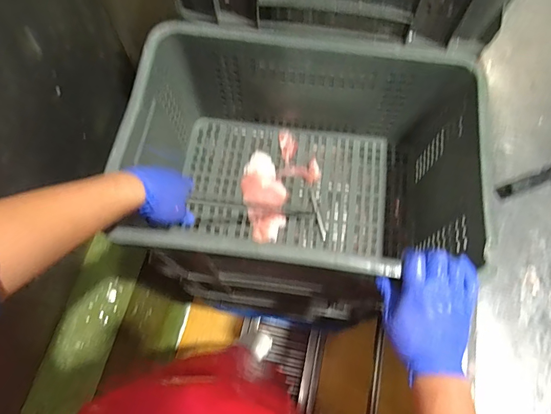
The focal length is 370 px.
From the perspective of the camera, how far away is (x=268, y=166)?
0.77 m

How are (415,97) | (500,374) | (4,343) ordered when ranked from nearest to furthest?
(500,374), (415,97), (4,343)

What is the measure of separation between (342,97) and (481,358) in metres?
0.48

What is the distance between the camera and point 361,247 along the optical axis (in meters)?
0.72

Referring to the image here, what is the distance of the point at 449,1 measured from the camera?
20.73 inches

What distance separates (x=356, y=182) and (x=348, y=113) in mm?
140

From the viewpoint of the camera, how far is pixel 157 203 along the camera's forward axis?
17.82 inches

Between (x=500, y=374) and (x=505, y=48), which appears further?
(x=505, y=48)

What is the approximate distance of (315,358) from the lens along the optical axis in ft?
4.36

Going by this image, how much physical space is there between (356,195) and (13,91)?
2.087 ft

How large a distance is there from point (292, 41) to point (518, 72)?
54.1 centimetres

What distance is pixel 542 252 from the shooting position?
63.8 centimetres

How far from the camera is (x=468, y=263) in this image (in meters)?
0.45

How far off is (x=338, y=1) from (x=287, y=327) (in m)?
1.08

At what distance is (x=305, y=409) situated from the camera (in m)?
1.29

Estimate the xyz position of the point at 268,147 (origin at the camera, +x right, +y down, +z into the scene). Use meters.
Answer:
(-0.015, -0.126, 0.789)

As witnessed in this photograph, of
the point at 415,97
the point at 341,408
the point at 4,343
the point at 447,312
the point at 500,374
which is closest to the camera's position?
the point at 447,312

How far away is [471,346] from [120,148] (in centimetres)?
59.9

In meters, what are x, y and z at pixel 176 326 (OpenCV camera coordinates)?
(-0.352, 0.424, 1.324)

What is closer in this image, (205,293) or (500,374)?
(500,374)

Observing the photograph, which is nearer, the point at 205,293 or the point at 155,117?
the point at 155,117

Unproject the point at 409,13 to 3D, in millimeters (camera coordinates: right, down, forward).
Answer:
(195, -282, 540)

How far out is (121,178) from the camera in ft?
1.36
